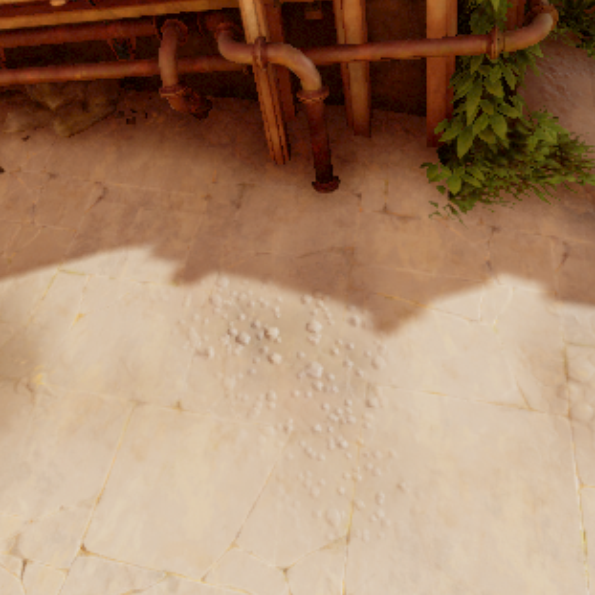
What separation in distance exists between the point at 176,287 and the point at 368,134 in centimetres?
237

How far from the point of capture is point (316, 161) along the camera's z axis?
5466 millimetres

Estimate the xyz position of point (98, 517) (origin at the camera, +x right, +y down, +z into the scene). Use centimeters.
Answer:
(-132, 144, 408)

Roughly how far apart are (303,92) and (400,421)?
8.90 ft

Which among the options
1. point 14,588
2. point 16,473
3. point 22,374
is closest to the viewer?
point 14,588

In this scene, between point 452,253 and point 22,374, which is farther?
point 452,253

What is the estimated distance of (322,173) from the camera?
554 centimetres

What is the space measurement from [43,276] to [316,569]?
10.9 ft

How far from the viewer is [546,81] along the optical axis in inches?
247

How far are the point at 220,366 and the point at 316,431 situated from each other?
0.88 m

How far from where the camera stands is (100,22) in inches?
225

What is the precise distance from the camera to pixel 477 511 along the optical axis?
4.10 m

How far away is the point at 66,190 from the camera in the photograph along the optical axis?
5814mm

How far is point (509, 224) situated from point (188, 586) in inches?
150

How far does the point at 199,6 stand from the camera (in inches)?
203

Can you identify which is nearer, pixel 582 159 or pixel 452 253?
pixel 452 253

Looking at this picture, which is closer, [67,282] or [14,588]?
[14,588]

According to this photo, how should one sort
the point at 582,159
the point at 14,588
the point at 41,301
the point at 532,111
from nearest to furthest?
the point at 14,588
the point at 41,301
the point at 582,159
the point at 532,111

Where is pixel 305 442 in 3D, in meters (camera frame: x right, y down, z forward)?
(0.04, 1.00, 4.37)

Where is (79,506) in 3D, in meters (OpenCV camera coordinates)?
(-1.47, 1.38, 4.12)

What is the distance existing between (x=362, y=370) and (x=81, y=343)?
7.36ft

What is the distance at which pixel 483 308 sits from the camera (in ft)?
16.3

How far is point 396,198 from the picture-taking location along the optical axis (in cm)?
559
